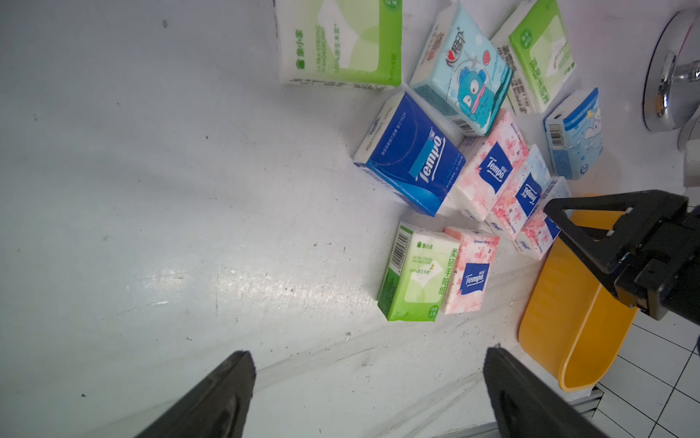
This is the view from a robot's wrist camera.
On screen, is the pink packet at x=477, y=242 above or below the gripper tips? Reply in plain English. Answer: In the photo, the pink packet at x=477, y=242 is above the gripper tips.
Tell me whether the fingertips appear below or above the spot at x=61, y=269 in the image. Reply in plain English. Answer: In the image, the fingertips are below the spot at x=61, y=269.
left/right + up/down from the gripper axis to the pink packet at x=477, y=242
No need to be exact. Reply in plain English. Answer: Shift 106mm to the right and 28mm down.
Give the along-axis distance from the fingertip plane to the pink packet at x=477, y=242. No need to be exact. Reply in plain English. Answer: I'd say 123mm.
